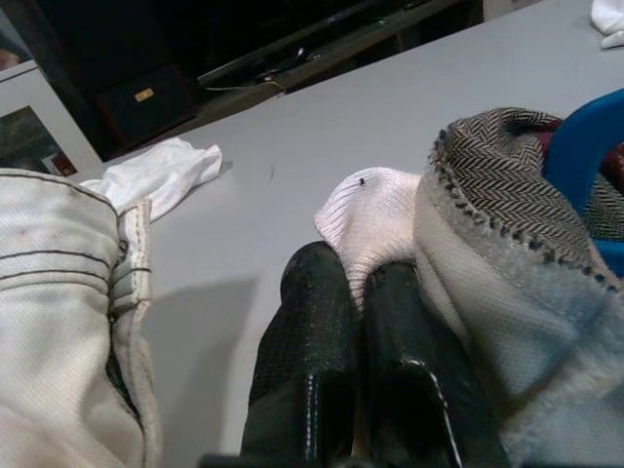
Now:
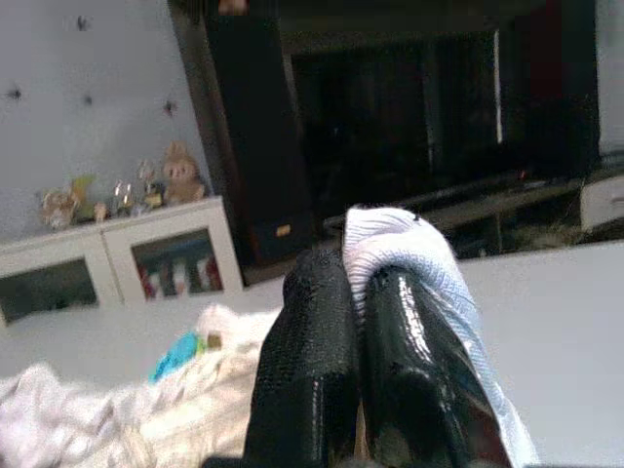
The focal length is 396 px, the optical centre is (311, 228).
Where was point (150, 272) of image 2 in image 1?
out of view
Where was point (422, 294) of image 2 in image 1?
on the gripper
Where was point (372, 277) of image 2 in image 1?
on the gripper
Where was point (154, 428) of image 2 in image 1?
out of view
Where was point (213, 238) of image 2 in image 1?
[41, 122]
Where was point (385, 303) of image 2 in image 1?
on the gripper
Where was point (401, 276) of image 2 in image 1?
on the gripper
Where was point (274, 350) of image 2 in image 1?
on the gripper
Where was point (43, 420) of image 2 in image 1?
out of view
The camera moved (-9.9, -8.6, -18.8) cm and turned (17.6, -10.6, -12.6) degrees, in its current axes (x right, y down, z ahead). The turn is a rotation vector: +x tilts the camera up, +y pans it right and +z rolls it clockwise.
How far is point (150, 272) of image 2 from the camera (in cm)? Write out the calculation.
In image 1: out of view, so can't triangulate
Depth by eye: about 130.9 cm
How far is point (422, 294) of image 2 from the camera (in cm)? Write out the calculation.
In image 1: it moves with the camera, so can't triangulate
Depth by eye: about 7.4 cm
